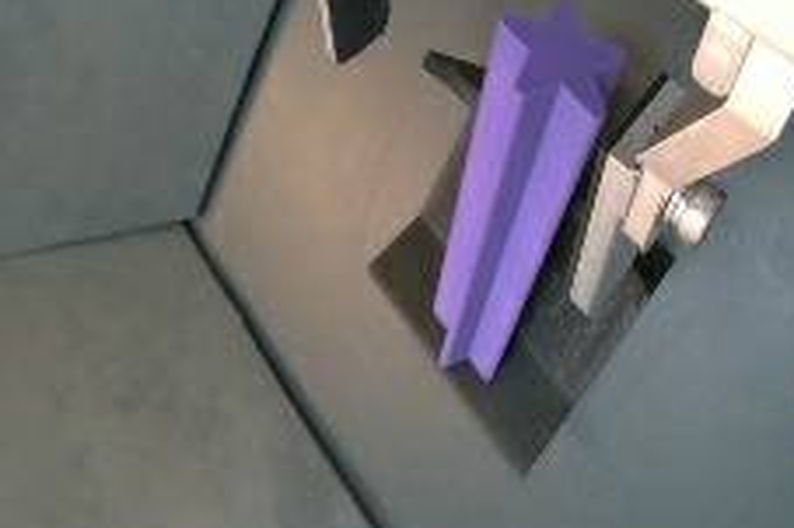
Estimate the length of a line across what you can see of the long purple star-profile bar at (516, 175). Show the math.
True span ≈ 15.2 cm
Endpoints: (454, 365), (573, 7)
Span in the image = √((573 - 454)² + (365 - 7)²) = 377 px
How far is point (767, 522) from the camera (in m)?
0.25
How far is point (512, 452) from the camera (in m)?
0.28
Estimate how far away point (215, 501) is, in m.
0.36
